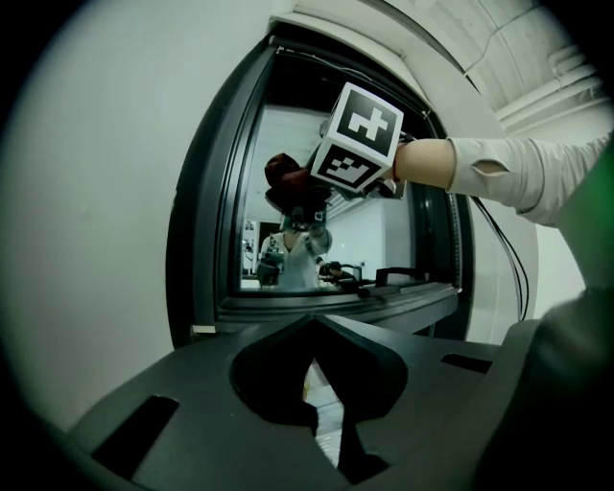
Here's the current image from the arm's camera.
Tell me if point x=194, y=283 is nearer to the camera than 400 mm. Yes or no?
yes
closer one? point x=417, y=169 / point x=388, y=306
The nearer one is point x=417, y=169.
Estimate the true distance between point x=417, y=169 and point x=189, y=181. Use mm.
Roughly 276 mm.
Can you see whether point x=410, y=253 or point x=234, y=278 is farther from the camera?
Farther: point x=410, y=253
